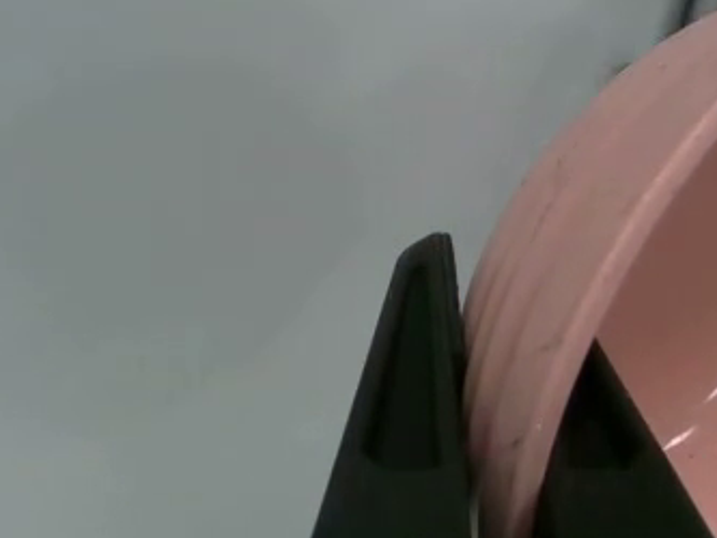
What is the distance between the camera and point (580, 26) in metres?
0.313

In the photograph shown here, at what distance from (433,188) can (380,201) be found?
2.8cm

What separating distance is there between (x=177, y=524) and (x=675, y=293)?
1.253 feet

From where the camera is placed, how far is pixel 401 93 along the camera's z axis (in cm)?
30.3

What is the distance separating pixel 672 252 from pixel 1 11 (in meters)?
0.211

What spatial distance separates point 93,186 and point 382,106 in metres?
0.119

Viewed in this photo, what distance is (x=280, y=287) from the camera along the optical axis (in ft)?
1.149

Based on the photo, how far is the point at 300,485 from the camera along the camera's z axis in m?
0.469

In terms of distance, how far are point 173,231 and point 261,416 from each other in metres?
0.145

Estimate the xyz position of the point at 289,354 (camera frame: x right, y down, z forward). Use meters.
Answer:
(-0.036, 0.046, 0.384)

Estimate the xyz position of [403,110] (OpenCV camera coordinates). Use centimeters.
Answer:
(2.0, -6.8, 30.9)

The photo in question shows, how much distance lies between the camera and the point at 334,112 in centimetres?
29.7

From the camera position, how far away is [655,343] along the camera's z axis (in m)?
0.151

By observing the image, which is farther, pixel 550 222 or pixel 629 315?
pixel 629 315

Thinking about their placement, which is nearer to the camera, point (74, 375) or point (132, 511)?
point (74, 375)

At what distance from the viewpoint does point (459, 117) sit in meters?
0.322

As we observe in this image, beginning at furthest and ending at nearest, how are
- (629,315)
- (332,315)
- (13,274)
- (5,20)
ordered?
1. (332,315)
2. (13,274)
3. (5,20)
4. (629,315)

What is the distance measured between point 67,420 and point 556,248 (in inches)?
12.87

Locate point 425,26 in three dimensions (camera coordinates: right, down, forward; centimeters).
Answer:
(2.7, -9.7, 28.6)

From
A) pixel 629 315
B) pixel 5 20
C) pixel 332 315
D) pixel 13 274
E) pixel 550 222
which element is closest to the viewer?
pixel 550 222

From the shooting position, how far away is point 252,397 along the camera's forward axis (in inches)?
15.57

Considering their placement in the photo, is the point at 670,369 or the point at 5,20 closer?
the point at 670,369

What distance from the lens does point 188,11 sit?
0.252 m
